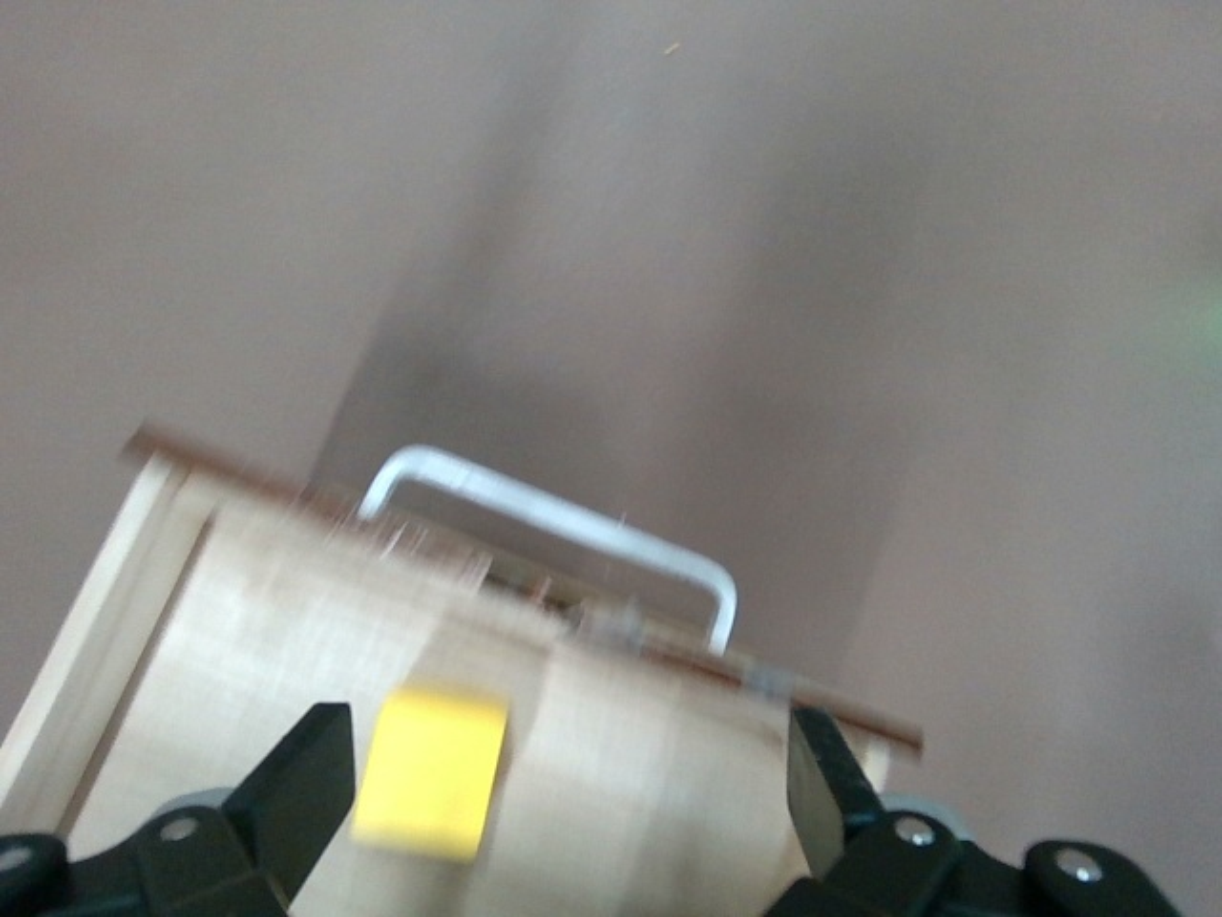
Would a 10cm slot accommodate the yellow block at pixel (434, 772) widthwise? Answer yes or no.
Yes.

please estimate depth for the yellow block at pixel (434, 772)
The range from the camera to the yellow block at pixel (434, 772) is 28.1cm.

